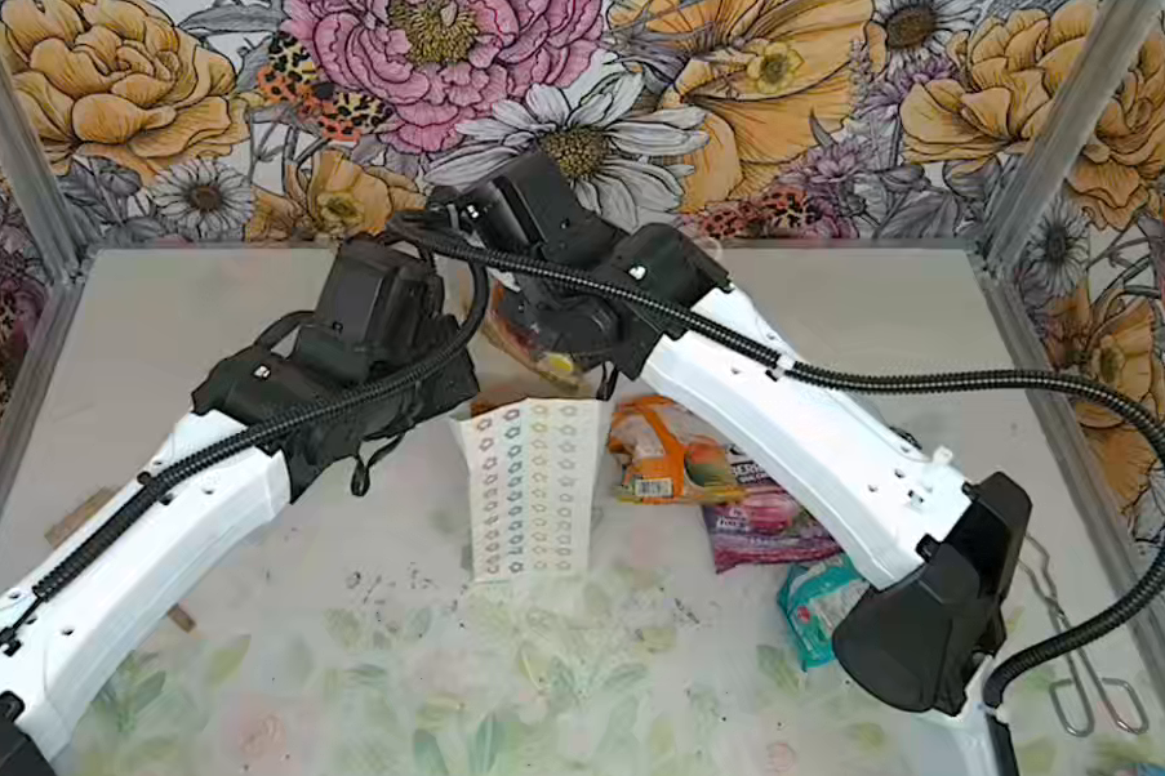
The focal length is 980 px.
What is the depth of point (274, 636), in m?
0.916
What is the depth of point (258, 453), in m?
0.522
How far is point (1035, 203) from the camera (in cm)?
119.5
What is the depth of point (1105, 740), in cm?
85.9
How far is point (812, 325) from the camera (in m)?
1.174
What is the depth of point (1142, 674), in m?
0.901
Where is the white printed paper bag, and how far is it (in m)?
(530, 463), 0.814 m
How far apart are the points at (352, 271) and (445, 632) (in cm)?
45.9
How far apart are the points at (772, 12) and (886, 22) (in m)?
0.129
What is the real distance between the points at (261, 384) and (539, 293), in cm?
18.4
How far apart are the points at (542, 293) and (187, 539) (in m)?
0.262
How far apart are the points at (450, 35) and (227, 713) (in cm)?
70.8
